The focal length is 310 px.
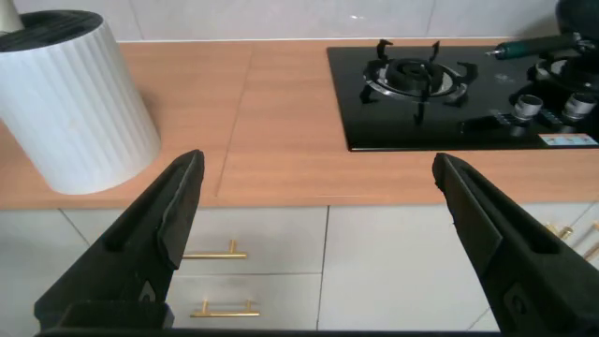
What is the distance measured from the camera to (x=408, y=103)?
22.71 inches

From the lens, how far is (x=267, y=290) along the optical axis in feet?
2.136

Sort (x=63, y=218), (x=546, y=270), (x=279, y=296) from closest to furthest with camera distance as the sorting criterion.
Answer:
(x=546, y=270), (x=63, y=218), (x=279, y=296)

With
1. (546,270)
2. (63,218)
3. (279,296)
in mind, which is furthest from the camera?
(279,296)

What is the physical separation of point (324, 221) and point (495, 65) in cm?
57.5

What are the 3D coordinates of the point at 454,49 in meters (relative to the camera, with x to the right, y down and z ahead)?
(0.402, -0.305, 0.778)

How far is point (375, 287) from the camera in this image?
662 millimetres

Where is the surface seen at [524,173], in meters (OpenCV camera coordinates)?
(0.342, 0.009, 0.455)

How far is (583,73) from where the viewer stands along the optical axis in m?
0.550

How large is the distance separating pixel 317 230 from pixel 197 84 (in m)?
0.392

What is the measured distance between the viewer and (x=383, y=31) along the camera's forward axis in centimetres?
83.5

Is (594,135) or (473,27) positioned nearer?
(594,135)

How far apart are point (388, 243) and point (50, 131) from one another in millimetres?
513

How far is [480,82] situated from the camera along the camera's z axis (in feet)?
2.110

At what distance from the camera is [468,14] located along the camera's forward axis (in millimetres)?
809

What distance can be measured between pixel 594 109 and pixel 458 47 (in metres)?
0.335

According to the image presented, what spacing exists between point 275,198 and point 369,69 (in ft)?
1.354

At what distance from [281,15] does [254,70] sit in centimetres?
22.3

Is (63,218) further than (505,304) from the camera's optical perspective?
Yes

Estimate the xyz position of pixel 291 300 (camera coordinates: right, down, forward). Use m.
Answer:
(-0.014, 0.301, 0.692)

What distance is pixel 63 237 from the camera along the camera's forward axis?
18.69 inches

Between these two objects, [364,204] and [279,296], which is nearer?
[364,204]

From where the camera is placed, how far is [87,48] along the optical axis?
0.369 m
